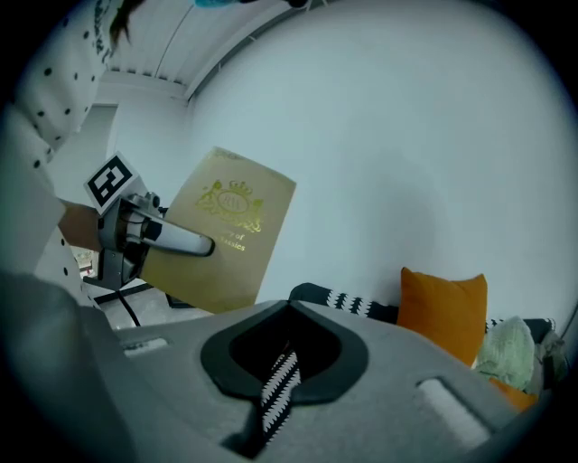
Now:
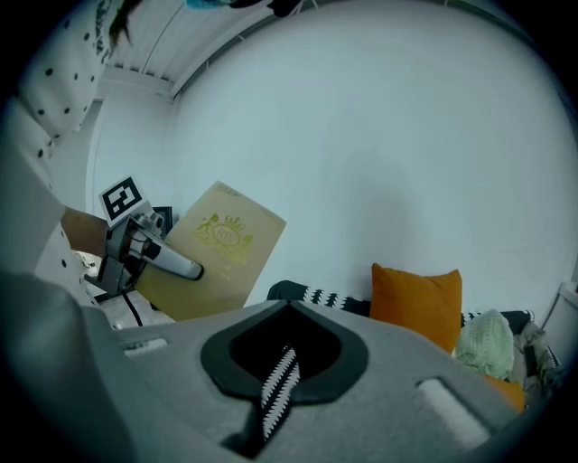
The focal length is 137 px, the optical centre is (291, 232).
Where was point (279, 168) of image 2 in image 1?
[302, 168]
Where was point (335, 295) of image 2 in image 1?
[360, 299]
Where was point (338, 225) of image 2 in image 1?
[365, 227]
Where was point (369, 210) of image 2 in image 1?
[398, 210]
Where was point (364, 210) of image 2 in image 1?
[392, 210]
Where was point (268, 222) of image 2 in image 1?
moved
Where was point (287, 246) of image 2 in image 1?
[311, 248]
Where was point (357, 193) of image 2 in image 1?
[384, 193]
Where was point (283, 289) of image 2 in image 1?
[305, 292]
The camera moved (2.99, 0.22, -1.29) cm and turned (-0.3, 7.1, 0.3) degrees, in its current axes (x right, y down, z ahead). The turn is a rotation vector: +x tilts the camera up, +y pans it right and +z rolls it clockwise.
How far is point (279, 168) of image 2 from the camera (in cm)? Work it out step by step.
Same point in image 1: (302, 168)
Lens distortion: small
Without the rotation = (302, 168) rotated by (0.3, -7.1, -0.3) degrees = (285, 167)
Disparity in x = 285 - 279 = 6 px, too small to triangulate
Depth ≈ 59.2 cm
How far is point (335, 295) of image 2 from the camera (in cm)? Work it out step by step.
Same point in image 1: (360, 299)
Lens distortion: too large to triangulate
Depth ≈ 52.4 cm
